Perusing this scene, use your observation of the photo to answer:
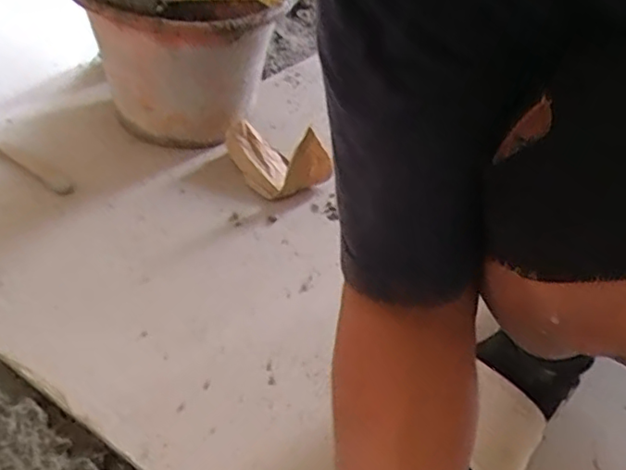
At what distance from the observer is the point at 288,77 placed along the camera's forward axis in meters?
1.001

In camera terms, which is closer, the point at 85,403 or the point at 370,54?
the point at 370,54

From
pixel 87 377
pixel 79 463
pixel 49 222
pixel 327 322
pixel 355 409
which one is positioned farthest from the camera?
pixel 49 222

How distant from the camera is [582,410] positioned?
1.817 ft

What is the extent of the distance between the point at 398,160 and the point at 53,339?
0.418 meters

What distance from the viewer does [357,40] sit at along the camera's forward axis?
260mm

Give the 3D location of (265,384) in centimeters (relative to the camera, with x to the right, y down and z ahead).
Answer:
(-4.3, 13.4, 54.6)

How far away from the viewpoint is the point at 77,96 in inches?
35.81

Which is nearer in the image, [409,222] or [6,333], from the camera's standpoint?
[409,222]

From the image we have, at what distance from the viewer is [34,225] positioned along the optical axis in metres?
0.708

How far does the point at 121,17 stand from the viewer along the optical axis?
65.4cm

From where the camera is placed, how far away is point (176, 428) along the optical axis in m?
0.503

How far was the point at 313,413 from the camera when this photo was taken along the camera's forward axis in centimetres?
52.3

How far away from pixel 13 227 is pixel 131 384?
0.281m

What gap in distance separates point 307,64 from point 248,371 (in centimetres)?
63.9

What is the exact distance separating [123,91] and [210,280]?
0.297 meters

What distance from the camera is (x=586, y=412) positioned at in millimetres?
554

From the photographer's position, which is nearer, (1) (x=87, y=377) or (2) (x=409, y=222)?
(2) (x=409, y=222)

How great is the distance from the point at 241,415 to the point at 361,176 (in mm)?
297

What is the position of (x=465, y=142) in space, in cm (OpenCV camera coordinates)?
(6.7, -4.0, 26.7)

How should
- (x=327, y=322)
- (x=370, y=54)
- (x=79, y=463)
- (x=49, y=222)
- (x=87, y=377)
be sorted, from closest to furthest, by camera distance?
(x=370, y=54) → (x=79, y=463) → (x=87, y=377) → (x=327, y=322) → (x=49, y=222)

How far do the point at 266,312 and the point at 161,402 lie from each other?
5.49 inches

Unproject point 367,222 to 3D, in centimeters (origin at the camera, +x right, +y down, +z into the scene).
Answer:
(2.7, -0.6, 30.8)
